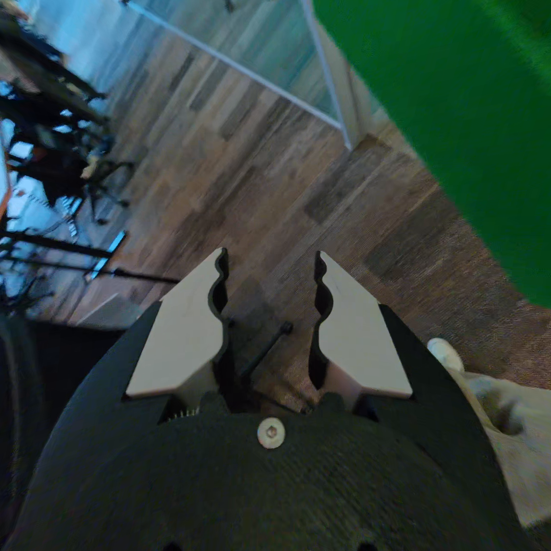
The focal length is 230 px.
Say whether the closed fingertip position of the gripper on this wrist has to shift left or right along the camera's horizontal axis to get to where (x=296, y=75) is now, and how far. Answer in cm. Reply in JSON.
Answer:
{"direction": "right", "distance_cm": 13.1}

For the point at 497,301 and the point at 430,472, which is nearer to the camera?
the point at 430,472

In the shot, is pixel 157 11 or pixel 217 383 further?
pixel 157 11

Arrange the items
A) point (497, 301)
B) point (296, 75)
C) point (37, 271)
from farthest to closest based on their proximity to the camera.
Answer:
1. point (37, 271)
2. point (296, 75)
3. point (497, 301)

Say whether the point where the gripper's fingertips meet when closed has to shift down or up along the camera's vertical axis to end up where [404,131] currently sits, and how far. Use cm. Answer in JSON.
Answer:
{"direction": "up", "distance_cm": 8.1}

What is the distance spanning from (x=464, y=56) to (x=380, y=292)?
1067 mm

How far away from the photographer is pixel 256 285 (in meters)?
1.382

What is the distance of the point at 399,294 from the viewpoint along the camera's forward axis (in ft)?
3.358

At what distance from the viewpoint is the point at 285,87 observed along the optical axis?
148.8cm

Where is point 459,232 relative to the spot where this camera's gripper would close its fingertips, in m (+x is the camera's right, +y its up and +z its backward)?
(0.759, 0.162, -0.799)

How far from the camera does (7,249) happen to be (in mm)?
2867

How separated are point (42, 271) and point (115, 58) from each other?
2719mm

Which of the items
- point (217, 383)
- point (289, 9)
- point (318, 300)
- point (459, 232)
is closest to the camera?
point (217, 383)

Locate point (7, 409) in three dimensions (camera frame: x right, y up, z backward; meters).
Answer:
(-0.400, -0.200, -0.345)

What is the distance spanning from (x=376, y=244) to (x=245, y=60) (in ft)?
5.607

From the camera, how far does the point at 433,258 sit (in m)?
0.982

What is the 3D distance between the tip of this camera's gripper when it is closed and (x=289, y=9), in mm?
2275

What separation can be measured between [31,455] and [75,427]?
1.522 feet

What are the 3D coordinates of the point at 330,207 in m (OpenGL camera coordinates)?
(0.292, 0.362, -1.234)

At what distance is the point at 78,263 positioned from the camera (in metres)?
2.455

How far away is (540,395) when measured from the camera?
0.353 m

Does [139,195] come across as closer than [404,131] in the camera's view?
No

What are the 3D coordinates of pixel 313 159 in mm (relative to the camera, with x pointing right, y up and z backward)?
(219, 664, -1323)

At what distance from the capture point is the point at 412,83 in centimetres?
12.1

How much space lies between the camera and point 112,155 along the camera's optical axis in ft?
8.059

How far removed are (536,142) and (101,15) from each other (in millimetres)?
5246

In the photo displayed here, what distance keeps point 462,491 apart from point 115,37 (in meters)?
4.543
